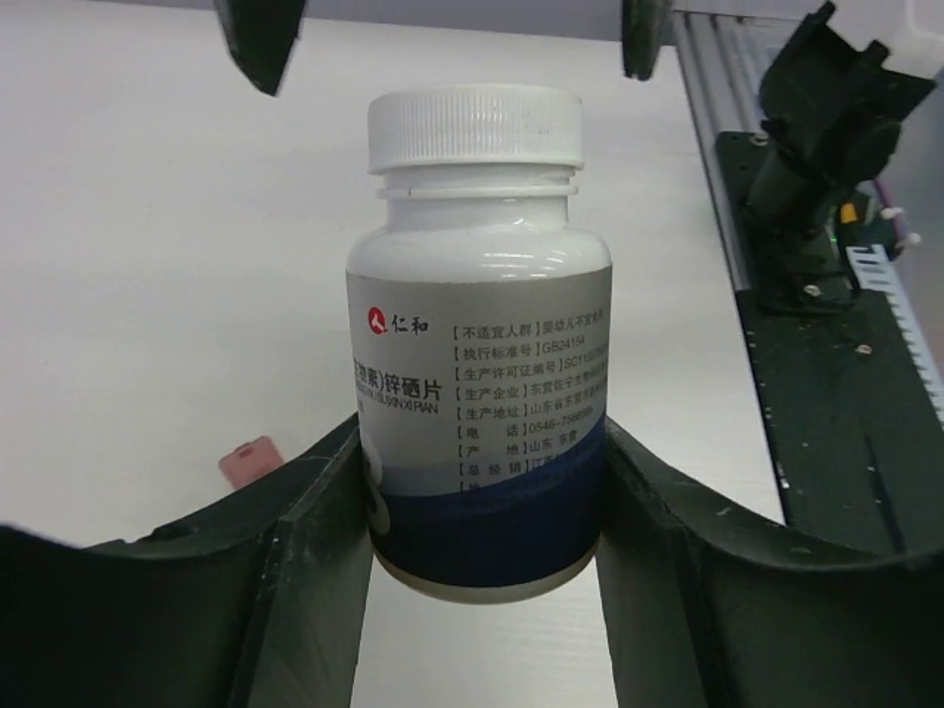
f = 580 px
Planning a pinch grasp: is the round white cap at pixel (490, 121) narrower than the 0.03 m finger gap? Yes.
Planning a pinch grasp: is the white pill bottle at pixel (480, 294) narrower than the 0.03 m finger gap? No.
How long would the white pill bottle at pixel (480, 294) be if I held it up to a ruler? 0.087 m.
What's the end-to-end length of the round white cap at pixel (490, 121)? 0.036 m.
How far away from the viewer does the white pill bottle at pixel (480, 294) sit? 0.089 m.
